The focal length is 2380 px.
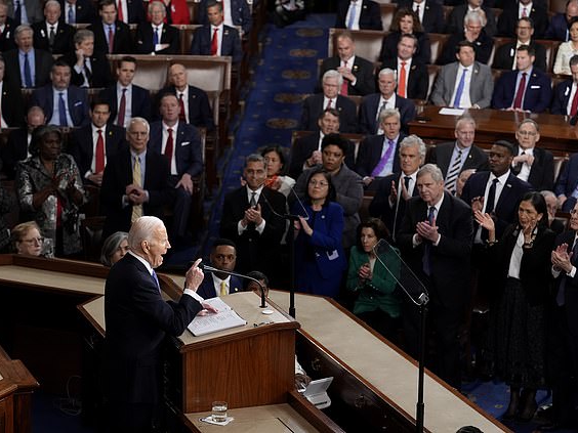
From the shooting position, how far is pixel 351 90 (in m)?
18.5

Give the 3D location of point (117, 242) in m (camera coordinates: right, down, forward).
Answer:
(-0.85, 0.13, 11.83)

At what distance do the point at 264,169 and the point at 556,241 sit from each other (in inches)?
91.6

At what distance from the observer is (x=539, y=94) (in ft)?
59.8

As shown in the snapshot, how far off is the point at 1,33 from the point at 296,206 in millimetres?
6487

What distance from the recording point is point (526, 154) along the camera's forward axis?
49.8 feet

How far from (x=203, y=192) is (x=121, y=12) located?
4.30 meters

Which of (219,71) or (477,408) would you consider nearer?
(477,408)

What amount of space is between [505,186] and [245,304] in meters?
4.68

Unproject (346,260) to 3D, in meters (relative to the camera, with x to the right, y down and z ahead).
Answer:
(0.34, 0.26, 13.94)

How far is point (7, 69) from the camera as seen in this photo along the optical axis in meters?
18.5

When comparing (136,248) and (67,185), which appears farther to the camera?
(67,185)

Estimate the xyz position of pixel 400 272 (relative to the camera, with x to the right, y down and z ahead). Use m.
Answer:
(0.41, 0.21, 8.75)

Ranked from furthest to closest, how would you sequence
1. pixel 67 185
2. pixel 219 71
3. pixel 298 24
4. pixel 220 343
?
pixel 298 24, pixel 219 71, pixel 67 185, pixel 220 343

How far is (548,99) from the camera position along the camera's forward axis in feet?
59.9

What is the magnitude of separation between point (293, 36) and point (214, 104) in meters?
5.75

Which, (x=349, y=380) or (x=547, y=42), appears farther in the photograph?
(x=547, y=42)

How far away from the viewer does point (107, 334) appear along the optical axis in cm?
934

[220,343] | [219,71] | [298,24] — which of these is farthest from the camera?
[298,24]

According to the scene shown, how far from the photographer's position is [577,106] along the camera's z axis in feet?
59.1

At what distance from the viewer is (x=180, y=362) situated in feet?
29.2

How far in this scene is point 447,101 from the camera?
18.4m

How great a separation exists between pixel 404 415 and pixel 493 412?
3711 millimetres
